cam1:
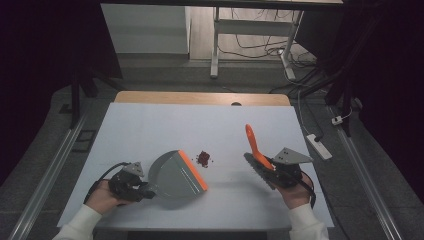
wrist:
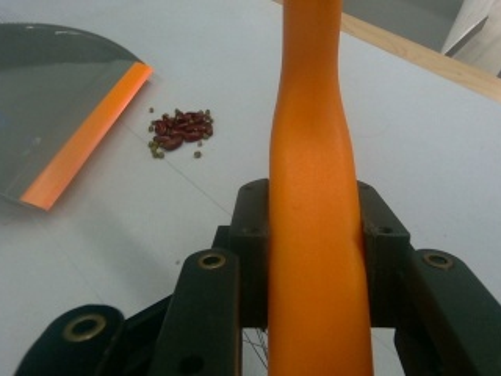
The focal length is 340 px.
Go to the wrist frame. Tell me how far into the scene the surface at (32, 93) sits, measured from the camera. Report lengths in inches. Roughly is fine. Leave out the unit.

12

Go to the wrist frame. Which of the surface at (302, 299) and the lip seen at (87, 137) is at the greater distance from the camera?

lip seen at (87, 137)

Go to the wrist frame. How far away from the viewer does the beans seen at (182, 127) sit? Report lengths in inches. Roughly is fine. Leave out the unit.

11

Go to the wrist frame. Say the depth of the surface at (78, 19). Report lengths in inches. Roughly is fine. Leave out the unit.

16

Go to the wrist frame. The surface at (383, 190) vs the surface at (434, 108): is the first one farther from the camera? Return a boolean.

False

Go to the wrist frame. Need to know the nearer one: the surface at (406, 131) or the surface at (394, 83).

surface at (406, 131)

